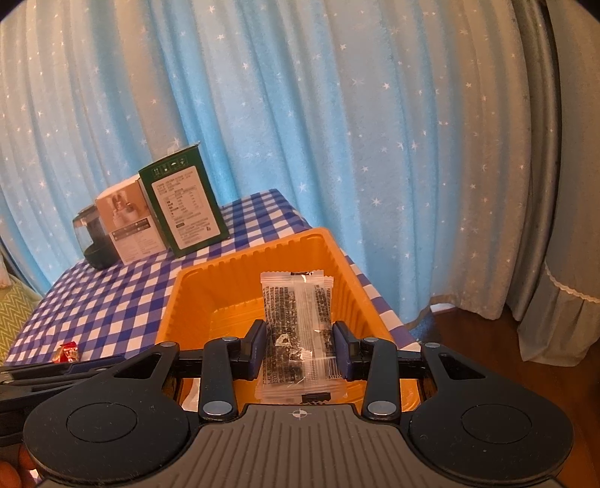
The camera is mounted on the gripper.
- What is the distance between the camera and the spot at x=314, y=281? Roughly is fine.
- 16cm.
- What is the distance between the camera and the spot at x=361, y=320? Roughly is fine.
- 23cm.
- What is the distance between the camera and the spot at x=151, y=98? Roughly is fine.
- 60cm.
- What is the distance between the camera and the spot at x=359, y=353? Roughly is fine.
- 10cm.
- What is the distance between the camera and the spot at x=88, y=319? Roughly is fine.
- 43cm.
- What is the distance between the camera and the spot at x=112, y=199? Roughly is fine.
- 53cm.
